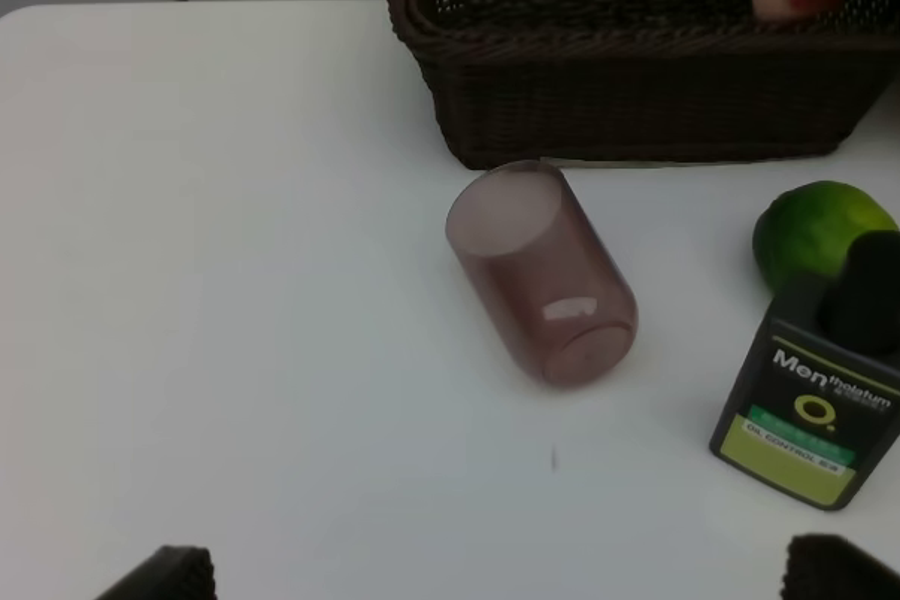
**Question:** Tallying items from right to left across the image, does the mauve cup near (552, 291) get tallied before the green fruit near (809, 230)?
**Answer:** No

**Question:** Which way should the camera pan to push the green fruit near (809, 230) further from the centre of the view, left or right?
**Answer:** Left

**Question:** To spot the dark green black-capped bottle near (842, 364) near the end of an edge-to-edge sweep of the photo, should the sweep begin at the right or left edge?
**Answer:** Left

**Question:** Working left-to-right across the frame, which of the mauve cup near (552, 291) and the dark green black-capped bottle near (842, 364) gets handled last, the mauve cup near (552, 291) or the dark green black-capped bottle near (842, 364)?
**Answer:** The dark green black-capped bottle

